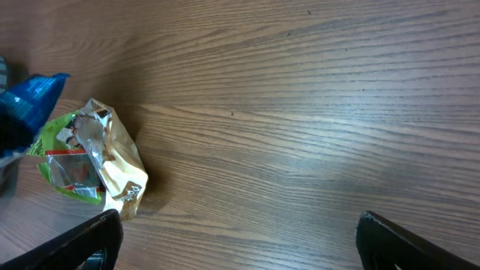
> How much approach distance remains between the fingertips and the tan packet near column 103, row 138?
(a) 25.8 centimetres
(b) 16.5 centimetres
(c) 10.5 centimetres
(a)
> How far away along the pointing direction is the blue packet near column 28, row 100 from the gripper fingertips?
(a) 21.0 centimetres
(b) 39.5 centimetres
(a)
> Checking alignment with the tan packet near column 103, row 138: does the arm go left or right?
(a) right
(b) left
(b)
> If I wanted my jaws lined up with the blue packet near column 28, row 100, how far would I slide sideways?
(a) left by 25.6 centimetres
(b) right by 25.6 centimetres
(a)
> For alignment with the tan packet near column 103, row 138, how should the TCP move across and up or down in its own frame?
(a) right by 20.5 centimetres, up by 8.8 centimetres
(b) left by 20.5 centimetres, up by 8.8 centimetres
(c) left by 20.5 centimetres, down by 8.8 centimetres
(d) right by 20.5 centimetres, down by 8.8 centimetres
(c)
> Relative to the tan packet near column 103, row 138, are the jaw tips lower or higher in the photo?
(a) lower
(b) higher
(a)
